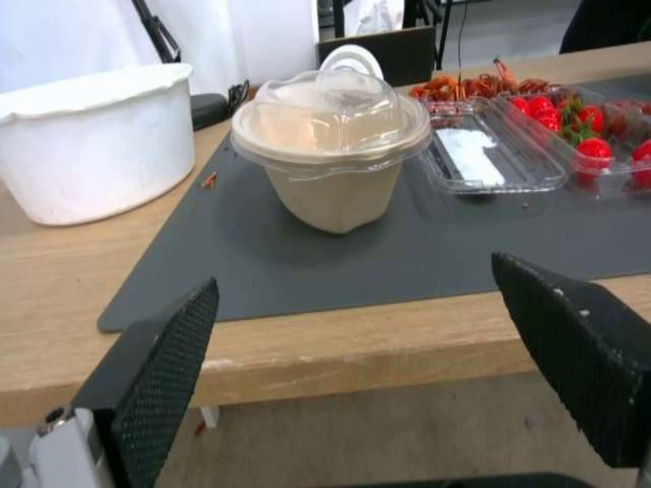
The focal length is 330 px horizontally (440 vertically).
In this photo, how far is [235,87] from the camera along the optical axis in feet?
2.19

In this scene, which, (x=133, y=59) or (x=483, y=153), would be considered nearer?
(x=483, y=153)

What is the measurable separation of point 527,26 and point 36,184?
3.08 meters

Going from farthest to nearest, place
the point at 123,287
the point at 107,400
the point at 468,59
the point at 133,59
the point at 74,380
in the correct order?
the point at 468,59 → the point at 133,59 → the point at 123,287 → the point at 74,380 → the point at 107,400

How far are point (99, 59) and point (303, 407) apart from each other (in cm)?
89.2

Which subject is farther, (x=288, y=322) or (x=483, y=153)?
(x=483, y=153)

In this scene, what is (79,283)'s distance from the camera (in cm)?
27.2

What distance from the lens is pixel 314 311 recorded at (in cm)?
21.5

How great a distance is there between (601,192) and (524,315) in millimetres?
234

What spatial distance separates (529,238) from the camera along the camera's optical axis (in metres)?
0.24

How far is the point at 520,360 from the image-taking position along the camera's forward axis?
0.598ft

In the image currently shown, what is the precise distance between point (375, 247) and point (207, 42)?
0.65 meters

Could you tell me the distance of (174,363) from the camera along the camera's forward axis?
88mm

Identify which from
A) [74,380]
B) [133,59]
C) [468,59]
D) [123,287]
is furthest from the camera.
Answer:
[468,59]

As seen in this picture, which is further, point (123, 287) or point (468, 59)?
point (468, 59)

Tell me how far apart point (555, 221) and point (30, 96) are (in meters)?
0.58

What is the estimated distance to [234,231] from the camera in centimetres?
30.3

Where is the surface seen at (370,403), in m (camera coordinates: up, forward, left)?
(-0.374, 1.054, -0.146)

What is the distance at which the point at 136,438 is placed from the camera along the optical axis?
72 millimetres

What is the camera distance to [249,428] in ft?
3.40

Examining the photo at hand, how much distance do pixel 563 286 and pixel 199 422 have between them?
117.4 cm

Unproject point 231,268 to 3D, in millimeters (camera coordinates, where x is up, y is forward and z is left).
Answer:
(-13, 260, 73)

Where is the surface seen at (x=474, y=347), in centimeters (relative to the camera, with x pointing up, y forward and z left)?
(-4.1, 18.1, -8.2)
